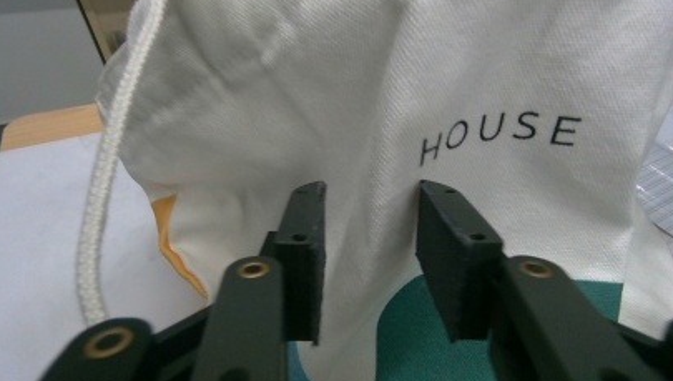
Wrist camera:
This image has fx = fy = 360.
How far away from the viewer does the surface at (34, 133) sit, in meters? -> I'd say 0.390m.
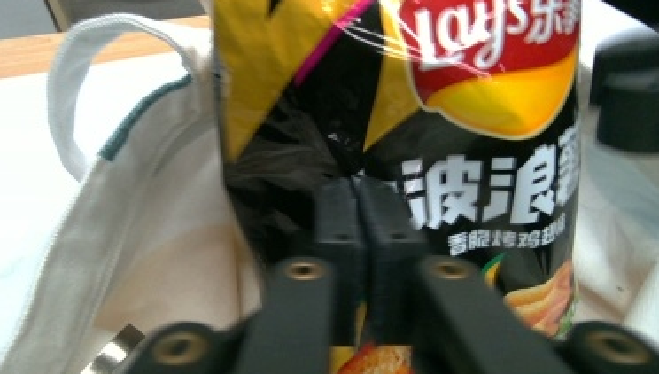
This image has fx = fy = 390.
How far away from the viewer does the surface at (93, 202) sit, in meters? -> I'd say 0.120m.
